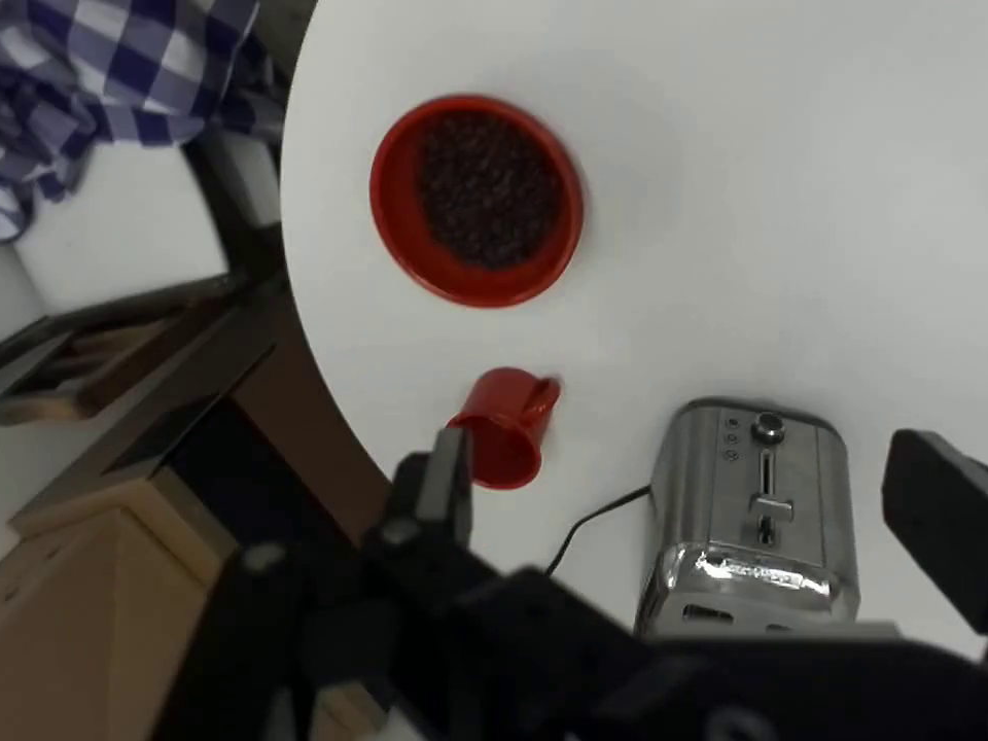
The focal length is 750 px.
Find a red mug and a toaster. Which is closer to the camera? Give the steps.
Red mug: pixel (502, 415), depth ≈ 67.0 cm
Toaster: pixel (753, 543), depth ≈ 55.6 cm
Compare the depths: 55.6 < 67.0
Answer: toaster
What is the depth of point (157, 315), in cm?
111.1
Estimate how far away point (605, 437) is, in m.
0.747
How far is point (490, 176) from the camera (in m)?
0.595
